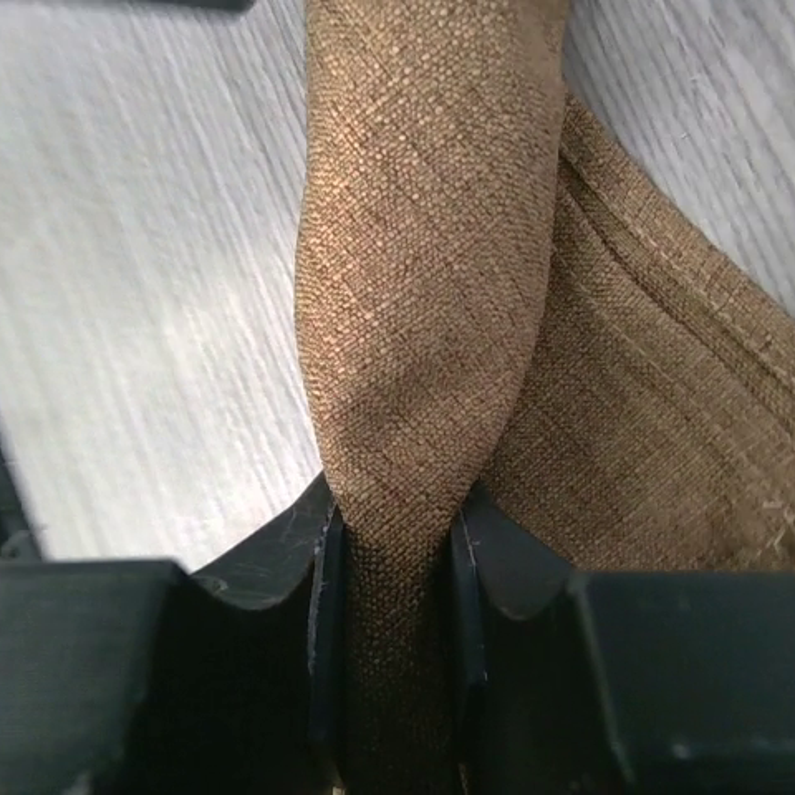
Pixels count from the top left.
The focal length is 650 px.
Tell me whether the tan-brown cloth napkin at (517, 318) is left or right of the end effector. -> Right.
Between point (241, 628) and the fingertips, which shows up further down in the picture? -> Point (241, 628).
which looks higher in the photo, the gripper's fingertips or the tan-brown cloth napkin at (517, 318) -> The tan-brown cloth napkin at (517, 318).
